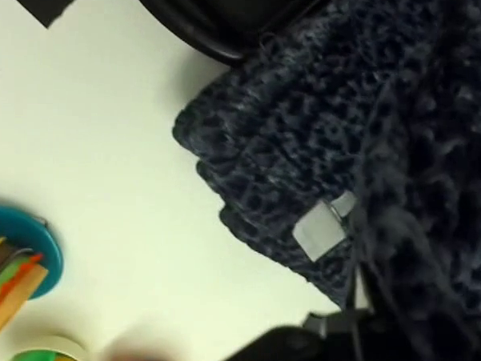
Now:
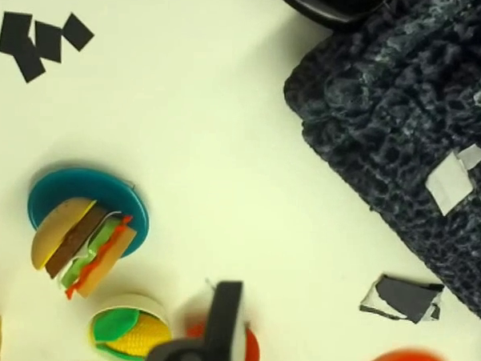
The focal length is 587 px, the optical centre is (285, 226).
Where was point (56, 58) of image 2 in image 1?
out of view
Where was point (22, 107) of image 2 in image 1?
out of view
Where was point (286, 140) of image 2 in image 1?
[196, 175]
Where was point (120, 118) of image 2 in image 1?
[27, 154]
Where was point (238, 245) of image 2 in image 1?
[158, 283]
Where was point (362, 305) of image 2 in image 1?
hidden
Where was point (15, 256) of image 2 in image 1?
out of view
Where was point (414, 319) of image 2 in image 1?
out of view
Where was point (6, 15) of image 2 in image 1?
out of view
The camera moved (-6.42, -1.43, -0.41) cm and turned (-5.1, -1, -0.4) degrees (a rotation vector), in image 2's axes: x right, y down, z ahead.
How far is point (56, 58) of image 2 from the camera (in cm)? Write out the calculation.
Same point in image 1: out of view, so can't triangulate
Depth ≈ 42.5 cm
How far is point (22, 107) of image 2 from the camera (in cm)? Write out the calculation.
Same point in image 1: out of view, so can't triangulate
Depth ≈ 44.9 cm
